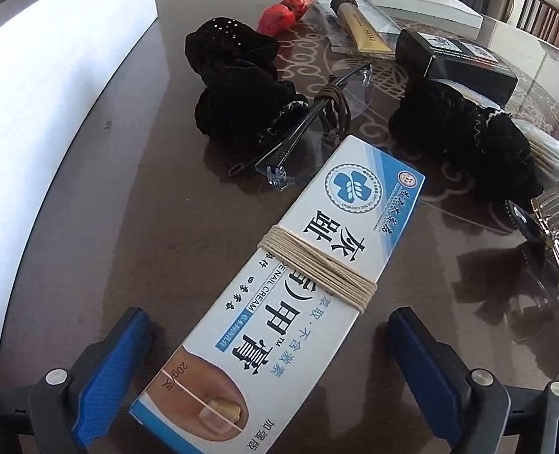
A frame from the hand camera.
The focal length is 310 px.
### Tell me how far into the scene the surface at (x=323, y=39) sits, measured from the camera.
around 26.2 cm

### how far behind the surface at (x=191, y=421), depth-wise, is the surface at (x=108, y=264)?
around 5.6 cm

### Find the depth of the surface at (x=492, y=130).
around 13.8 cm

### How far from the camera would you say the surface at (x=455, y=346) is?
around 11.3 cm

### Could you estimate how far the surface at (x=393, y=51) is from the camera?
around 24.5 cm

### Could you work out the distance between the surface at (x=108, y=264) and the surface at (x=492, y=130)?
around 21.0 cm

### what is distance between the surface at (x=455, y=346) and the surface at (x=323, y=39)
around 27.7 cm

